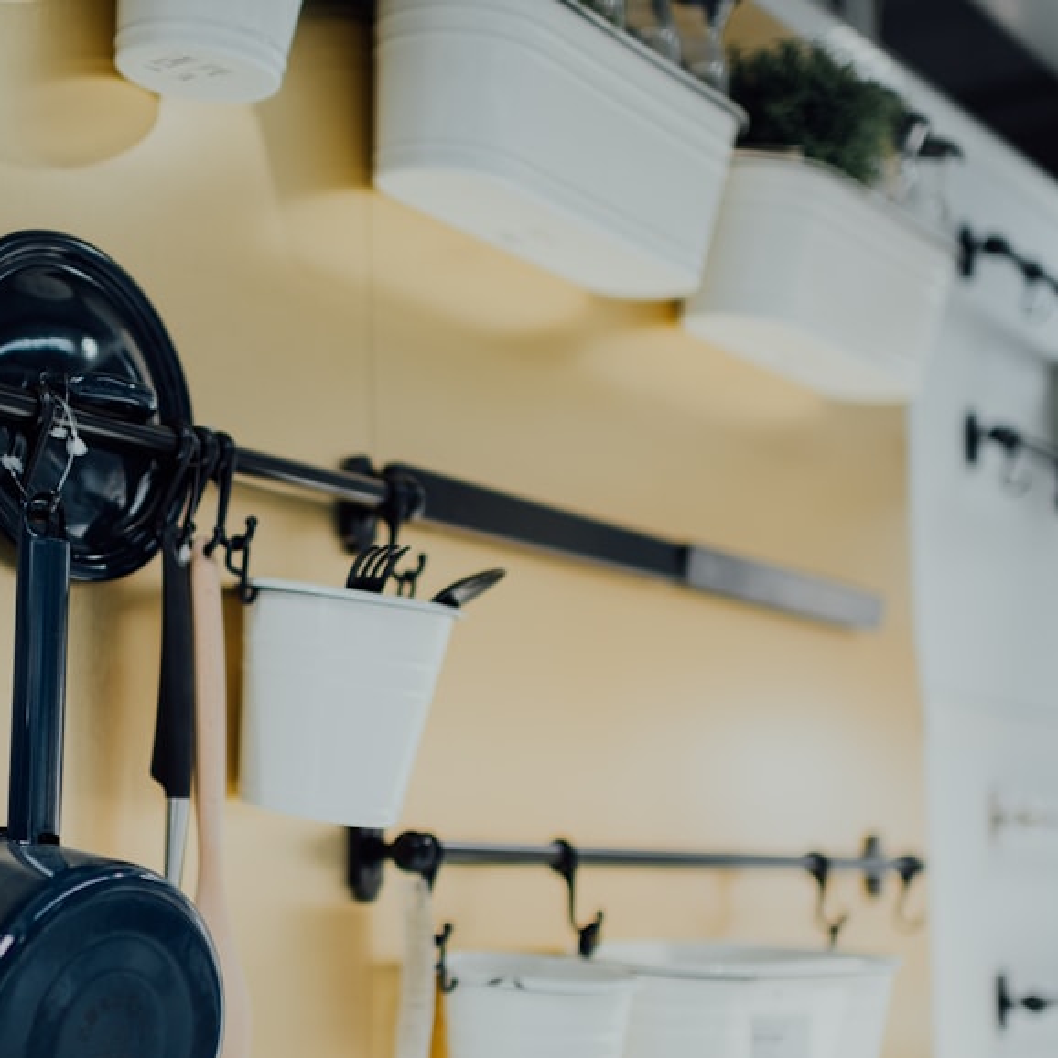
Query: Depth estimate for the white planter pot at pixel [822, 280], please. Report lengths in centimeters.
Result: The depth is 169.7 cm.
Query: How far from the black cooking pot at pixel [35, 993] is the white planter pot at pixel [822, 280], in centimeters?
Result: The distance is about 85.1 cm.
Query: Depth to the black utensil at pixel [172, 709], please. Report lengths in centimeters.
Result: The depth is 125.9 cm.
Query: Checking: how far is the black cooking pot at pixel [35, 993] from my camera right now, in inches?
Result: Roughly 44.2 in from the viewpoint.
